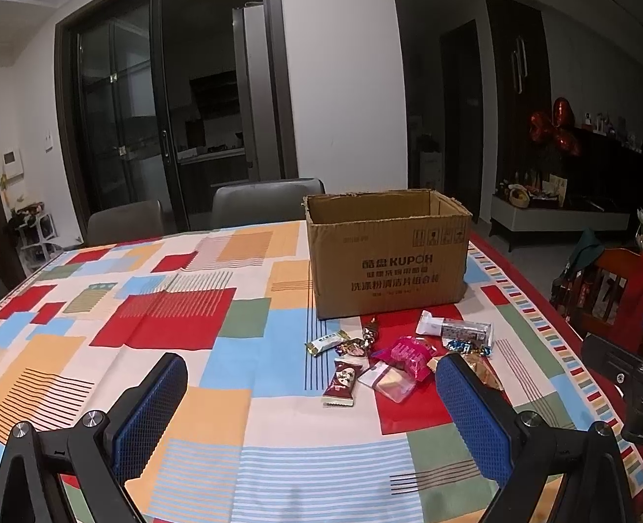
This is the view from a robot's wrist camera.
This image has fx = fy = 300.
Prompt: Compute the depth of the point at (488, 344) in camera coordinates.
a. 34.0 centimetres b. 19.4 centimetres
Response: a.

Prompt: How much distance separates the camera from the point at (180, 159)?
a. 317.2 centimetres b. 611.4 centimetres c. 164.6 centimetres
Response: a.

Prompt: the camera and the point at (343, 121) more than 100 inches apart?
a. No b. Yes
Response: a.

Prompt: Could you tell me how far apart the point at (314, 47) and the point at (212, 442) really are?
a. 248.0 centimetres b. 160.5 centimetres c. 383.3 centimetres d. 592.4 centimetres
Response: b.

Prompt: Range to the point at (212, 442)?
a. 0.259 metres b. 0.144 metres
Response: a.

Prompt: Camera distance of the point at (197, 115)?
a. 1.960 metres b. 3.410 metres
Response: b.

